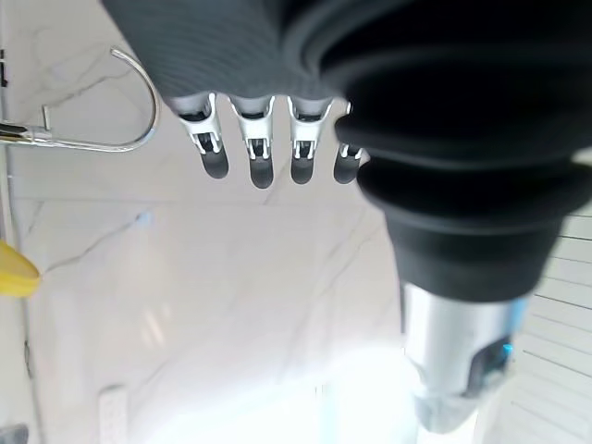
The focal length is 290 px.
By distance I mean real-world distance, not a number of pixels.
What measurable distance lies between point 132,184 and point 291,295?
0.690 meters

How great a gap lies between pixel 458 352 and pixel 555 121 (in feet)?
0.209

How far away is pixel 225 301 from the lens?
101.9 cm

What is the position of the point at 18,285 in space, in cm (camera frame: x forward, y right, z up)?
(43.9, -43.4, -7.3)

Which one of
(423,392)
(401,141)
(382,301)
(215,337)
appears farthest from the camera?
(382,301)

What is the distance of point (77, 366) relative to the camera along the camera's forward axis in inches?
31.63

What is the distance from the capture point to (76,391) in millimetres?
811

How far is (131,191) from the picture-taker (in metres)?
0.811

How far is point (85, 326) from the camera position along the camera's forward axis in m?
0.800

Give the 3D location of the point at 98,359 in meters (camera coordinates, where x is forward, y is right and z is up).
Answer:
(0.830, -0.584, -0.349)

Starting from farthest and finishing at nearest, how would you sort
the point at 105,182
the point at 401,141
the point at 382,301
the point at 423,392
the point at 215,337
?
the point at 382,301, the point at 215,337, the point at 105,182, the point at 423,392, the point at 401,141

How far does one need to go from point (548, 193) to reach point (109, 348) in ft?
3.423

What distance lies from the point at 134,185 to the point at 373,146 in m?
0.898

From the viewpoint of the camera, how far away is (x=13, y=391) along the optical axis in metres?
0.635

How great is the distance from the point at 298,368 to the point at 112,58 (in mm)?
1251

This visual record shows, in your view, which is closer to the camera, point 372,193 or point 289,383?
point 372,193

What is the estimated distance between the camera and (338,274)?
1.322 meters

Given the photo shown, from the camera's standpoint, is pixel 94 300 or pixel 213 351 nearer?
pixel 94 300

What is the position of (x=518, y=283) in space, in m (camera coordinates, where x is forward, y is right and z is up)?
(0.075, 0.056, -0.012)

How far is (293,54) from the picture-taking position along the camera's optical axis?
0.235ft

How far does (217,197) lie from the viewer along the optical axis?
0.948 metres

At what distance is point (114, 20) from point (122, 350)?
1.007 metres

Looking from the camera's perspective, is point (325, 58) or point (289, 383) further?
point (289, 383)
